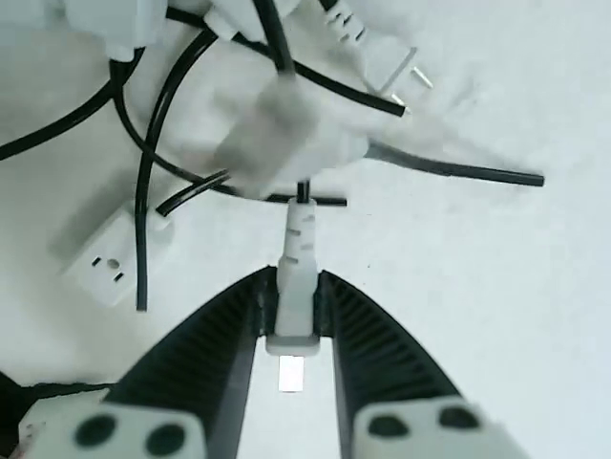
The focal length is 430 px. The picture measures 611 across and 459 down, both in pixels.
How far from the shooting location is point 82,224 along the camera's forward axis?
205 millimetres

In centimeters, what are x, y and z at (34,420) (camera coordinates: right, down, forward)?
(-16.3, 11.0, 24.9)

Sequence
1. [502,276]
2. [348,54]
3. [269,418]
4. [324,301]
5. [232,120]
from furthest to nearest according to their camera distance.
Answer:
[269,418] > [502,276] > [232,120] > [348,54] > [324,301]

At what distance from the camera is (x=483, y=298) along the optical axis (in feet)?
0.736

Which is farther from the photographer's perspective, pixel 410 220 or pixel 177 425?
pixel 410 220

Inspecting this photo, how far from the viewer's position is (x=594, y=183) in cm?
19.4

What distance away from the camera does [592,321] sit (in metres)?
0.231

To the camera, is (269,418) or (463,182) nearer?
(463,182)

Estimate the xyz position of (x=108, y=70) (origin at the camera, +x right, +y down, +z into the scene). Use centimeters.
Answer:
(-8.2, -6.3, 17.2)

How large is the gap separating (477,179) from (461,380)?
125mm

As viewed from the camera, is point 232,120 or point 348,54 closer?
point 348,54

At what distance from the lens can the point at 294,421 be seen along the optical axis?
0.267 meters

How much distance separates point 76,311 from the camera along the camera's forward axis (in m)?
0.229

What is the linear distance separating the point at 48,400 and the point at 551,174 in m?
0.300

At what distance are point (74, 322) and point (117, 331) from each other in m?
0.023

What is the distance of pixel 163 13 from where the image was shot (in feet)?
0.510

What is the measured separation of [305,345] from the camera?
12.0 centimetres

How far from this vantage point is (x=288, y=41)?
16.6 centimetres

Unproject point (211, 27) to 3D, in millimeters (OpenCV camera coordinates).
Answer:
(-36, -71, 152)

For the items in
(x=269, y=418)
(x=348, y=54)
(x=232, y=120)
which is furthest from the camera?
(x=269, y=418)

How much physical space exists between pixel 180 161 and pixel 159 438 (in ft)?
0.461

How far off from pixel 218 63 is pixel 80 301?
0.145 metres

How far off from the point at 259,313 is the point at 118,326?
0.486 feet
